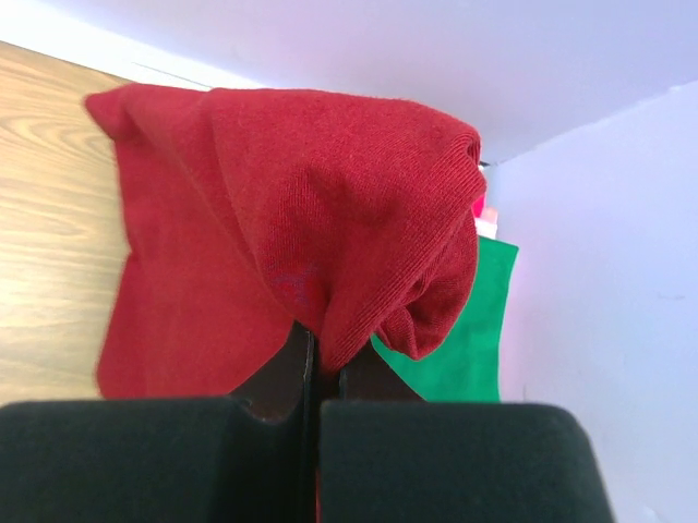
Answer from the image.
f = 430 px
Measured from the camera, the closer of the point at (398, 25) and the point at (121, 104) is the point at (121, 104).
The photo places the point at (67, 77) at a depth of 35.2 cm.
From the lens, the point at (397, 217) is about 9.1 cm away.
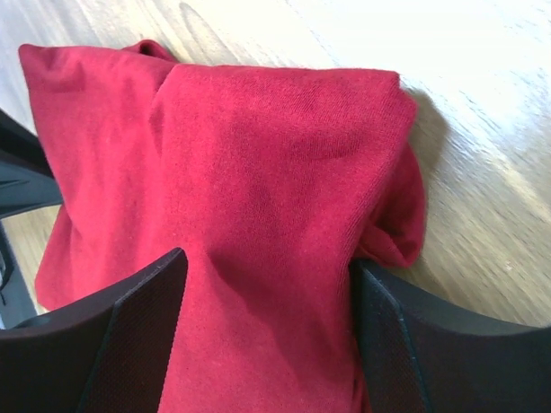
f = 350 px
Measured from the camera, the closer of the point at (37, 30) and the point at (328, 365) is the point at (328, 365).
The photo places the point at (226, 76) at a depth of 14.5 cm.
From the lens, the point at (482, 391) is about 5.4 cm away.
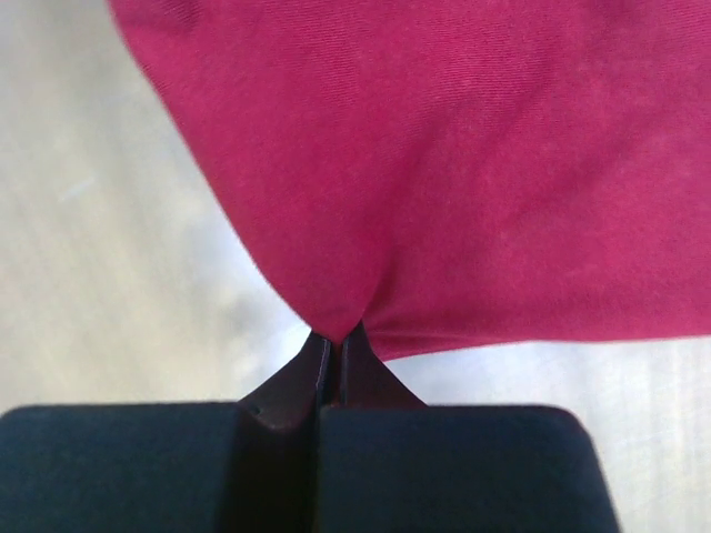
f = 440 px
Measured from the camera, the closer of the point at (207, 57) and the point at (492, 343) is the point at (207, 57).
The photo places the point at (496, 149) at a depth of 14.1 cm.
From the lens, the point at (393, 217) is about 15.1 cm away.
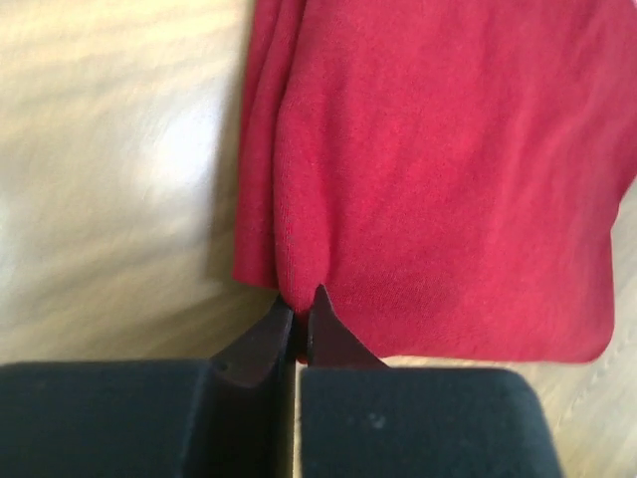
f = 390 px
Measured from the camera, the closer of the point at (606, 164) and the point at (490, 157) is the point at (490, 157).
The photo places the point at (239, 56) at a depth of 13.0 cm.
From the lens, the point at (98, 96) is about 10.9 cm away.
